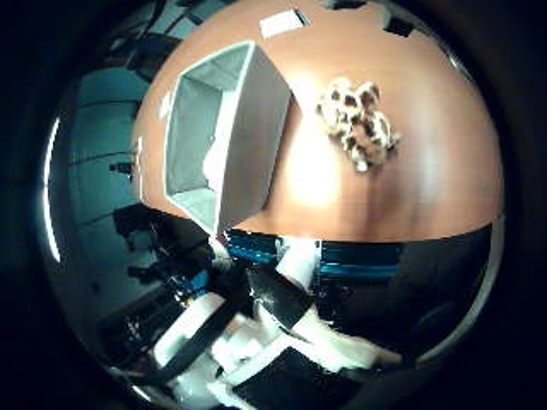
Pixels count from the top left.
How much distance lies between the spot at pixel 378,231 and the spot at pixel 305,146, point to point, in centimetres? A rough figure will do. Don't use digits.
twenty-five centimetres
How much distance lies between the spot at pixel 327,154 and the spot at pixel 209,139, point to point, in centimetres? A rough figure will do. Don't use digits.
thirty-four centimetres
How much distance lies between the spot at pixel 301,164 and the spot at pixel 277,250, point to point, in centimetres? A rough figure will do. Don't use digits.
twenty-seven centimetres
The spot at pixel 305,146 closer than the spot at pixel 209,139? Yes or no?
yes
